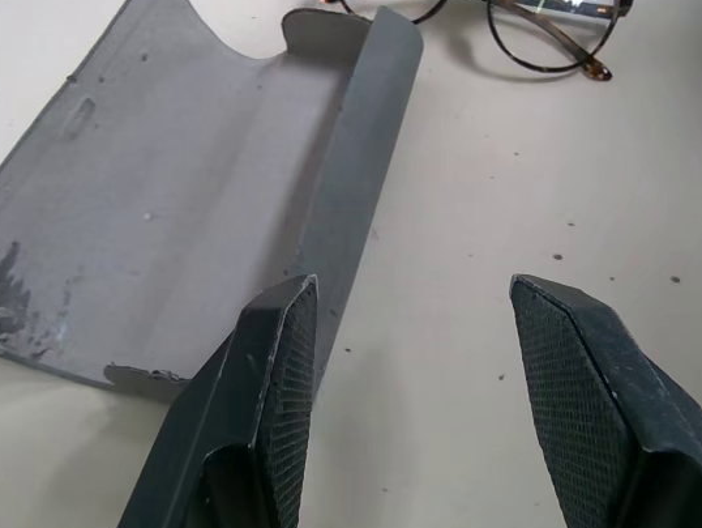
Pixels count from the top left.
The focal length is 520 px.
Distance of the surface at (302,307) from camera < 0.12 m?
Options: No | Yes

Yes

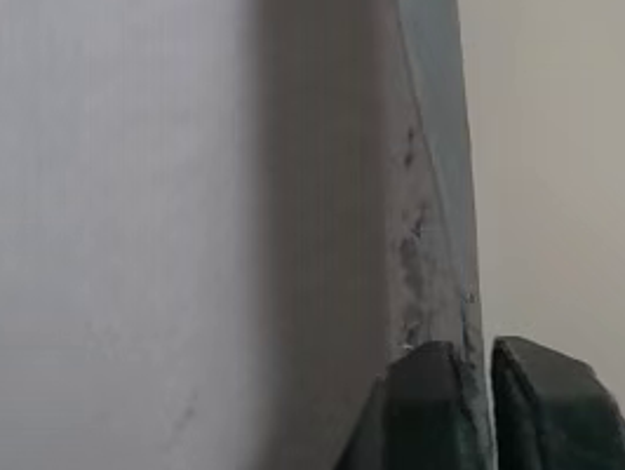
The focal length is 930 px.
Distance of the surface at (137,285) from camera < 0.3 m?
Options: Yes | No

Yes

